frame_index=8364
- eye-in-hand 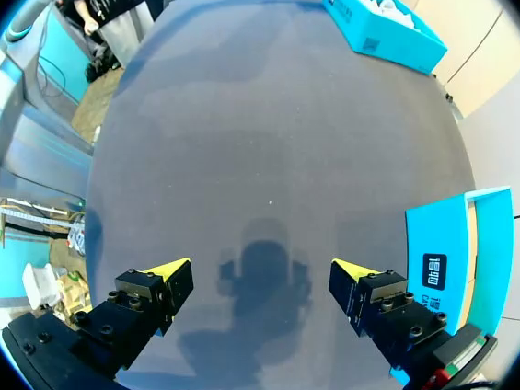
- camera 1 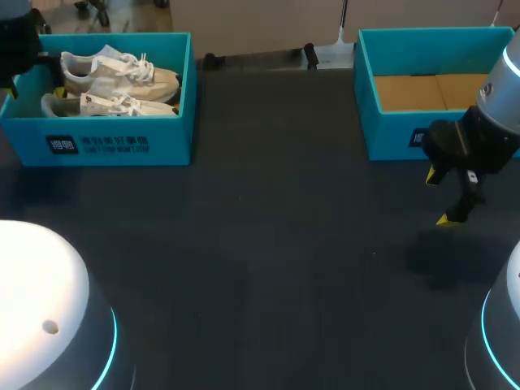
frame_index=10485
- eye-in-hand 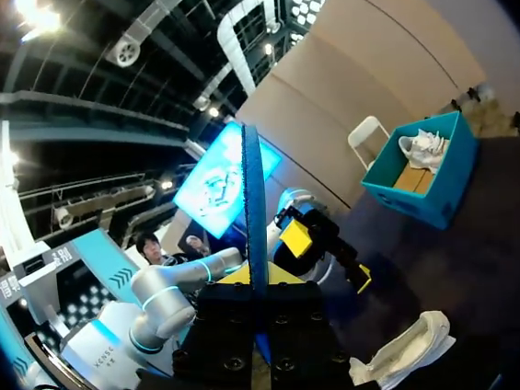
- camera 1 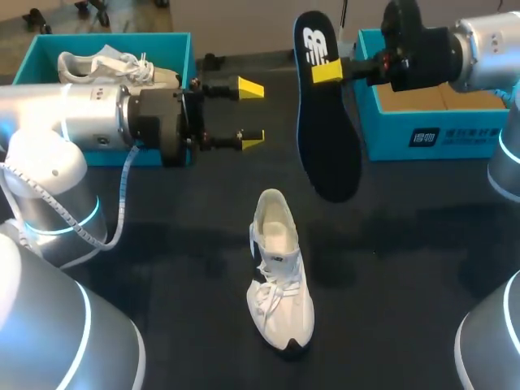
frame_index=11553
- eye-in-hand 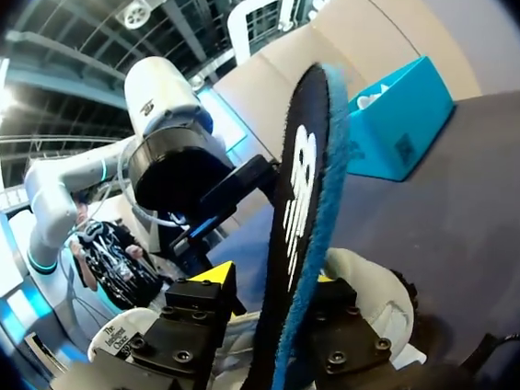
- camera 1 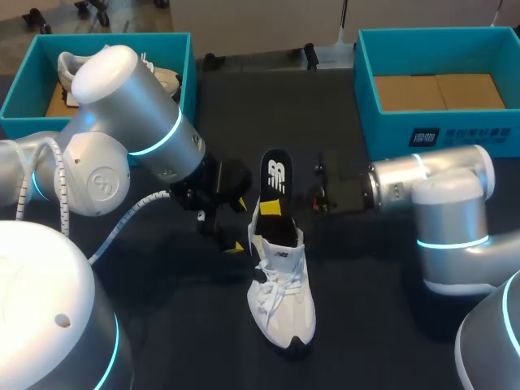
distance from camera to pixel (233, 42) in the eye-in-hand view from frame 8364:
37 cm
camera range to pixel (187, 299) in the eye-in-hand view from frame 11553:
7 cm
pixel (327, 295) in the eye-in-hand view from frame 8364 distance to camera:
26 cm
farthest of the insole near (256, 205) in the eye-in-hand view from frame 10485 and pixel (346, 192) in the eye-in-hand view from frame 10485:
pixel (346, 192) in the eye-in-hand view from frame 10485
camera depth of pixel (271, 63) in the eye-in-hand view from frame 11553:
171 cm
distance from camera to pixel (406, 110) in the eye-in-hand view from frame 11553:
24 cm
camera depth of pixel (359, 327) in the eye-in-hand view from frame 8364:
6 cm
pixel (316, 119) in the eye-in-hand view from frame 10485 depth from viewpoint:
190 cm
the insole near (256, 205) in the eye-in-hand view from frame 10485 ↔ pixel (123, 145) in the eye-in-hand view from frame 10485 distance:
509 cm
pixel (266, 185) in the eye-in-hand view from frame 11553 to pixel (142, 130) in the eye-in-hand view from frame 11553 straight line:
14 cm
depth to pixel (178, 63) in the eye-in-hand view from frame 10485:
353 cm
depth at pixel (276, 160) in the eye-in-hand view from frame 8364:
30 cm
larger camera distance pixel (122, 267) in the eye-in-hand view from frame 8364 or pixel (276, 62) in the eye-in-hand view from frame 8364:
pixel (276, 62) in the eye-in-hand view from frame 8364
